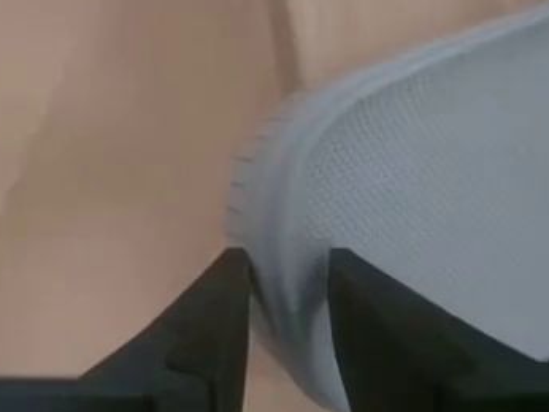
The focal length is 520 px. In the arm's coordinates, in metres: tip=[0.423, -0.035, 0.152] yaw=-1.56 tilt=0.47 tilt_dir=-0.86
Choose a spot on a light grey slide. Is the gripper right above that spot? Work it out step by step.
Light grey slide: at (510, 162)
Where the gripper would land: (267, 278)
Error right in the picture ~ 0.078 m
Error up in the picture ~ 0.025 m
Picture right, in the arm's axes = (cos(yaw), sin(yaw)) = (cos(-1.56), sin(-1.56)) = (0.011, -1.000)
Picture up, in the arm's axes = (-sin(yaw), cos(yaw)) = (1.000, 0.011)
Move = error right * picture right + error up * picture up = 0.078 * (0.011, -1.000) + 0.025 * (1.000, 0.011) = (0.026, -0.078) m
Goal = tip + move = (0.423, -0.035) + (0.026, -0.078) = (0.449, -0.113) m
Length of the move = sqrt(0.026**2 + (-0.078)**2) = 0.082 m
Lined up (within 0.02 m)? 0.082 >= 0.02, so no
